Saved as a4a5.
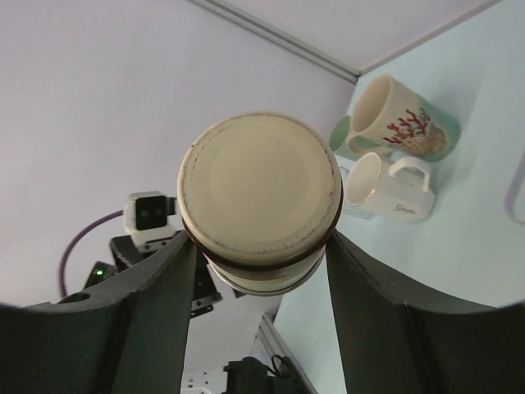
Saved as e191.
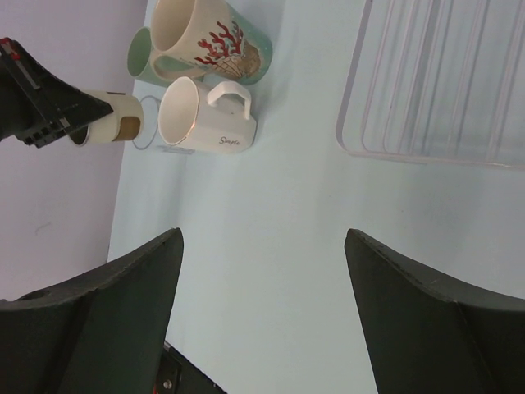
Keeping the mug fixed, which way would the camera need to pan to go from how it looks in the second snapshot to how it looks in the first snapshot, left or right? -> left
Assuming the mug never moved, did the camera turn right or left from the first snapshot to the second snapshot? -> right
